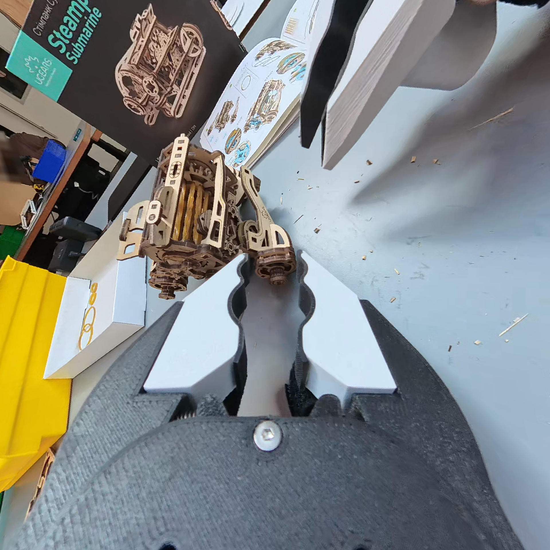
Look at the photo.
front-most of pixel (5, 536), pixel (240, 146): Pixel (240, 146).
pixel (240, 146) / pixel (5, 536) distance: 606 mm.
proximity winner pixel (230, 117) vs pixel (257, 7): Pixel (230, 117).
